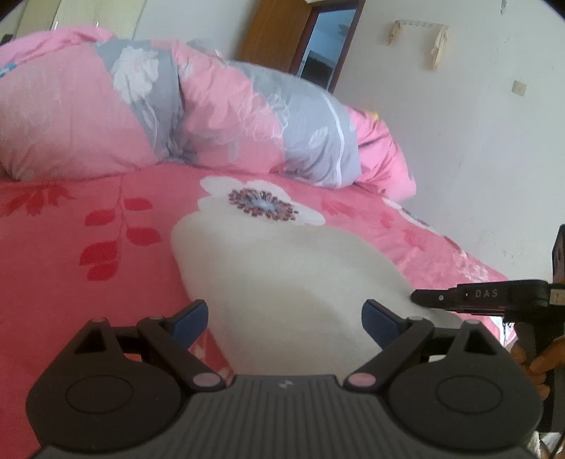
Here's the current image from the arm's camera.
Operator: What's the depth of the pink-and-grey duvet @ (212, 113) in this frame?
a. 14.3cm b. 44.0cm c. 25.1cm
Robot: b. 44.0cm
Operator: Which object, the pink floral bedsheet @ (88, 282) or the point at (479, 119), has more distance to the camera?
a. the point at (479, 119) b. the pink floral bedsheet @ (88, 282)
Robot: a. the point at (479, 119)
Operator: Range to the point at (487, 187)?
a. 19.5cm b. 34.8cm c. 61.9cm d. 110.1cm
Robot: d. 110.1cm
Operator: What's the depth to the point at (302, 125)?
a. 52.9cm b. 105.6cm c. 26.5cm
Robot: a. 52.9cm
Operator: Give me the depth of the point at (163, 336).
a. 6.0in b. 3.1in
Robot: b. 3.1in
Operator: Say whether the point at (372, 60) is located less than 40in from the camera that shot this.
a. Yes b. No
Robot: b. No
